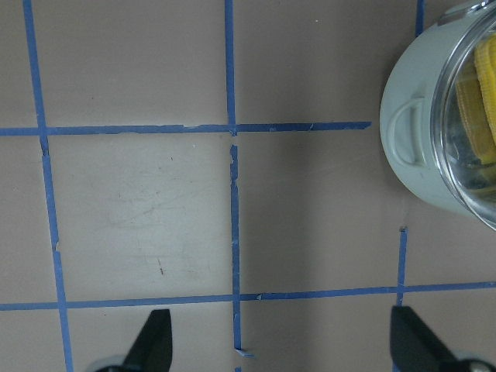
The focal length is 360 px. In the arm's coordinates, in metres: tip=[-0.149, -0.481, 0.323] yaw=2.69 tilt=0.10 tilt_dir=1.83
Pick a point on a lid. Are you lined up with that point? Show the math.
Lid: pixel (463, 102)
Where the gripper would land: (243, 186)
Error right in the picture: about 0.275 m
Error up in the picture: about 0.106 m
Picture right, in the arm's axes = (cos(yaw), sin(yaw)) = (cos(2.69), sin(2.69)) = (-0.900, 0.436)
Picture up, in the arm's axes = (-sin(yaw), cos(yaw)) = (-0.436, -0.900)
Move = error right * picture right + error up * picture up = 0.275 * (-0.900, 0.436) + 0.106 * (-0.436, -0.900) = (-0.294, 0.025) m
Target = tip + move = (-0.149, -0.481) + (-0.294, 0.025) = (-0.443, -0.456) m
Distance to move = sqrt((-0.294)^2 + 0.025^2) = 0.295 m
Lined up (within 0.02 m)? 0.295 >= 0.02, so no
